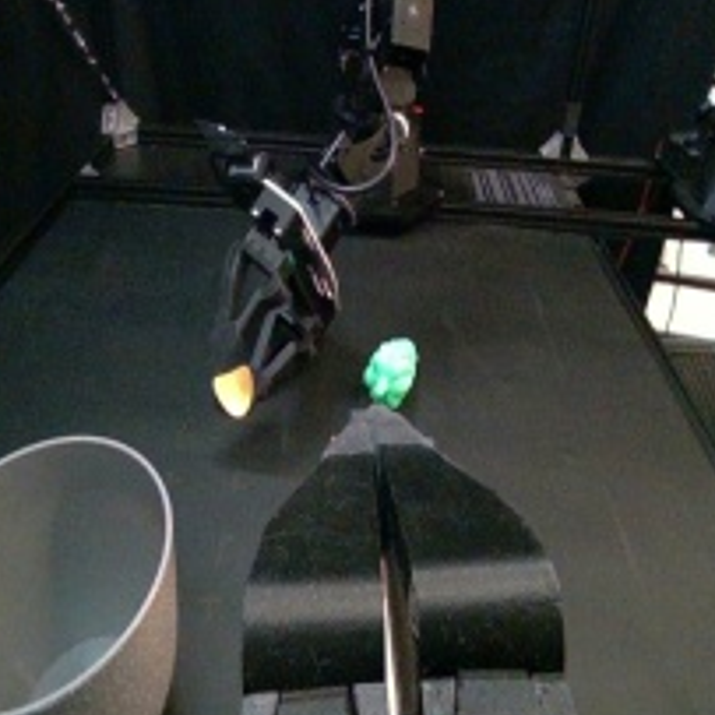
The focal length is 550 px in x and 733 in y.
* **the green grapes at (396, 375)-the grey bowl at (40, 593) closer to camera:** The grey bowl
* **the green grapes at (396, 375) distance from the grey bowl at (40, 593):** 28.4 cm
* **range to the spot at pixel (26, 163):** 66.9 cm
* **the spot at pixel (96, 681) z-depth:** 21.8 cm
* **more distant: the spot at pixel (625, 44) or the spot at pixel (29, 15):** The spot at pixel (625, 44)
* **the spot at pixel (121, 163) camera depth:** 82.1 cm
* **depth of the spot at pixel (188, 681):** 32.2 cm
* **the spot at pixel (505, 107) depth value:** 87.8 cm
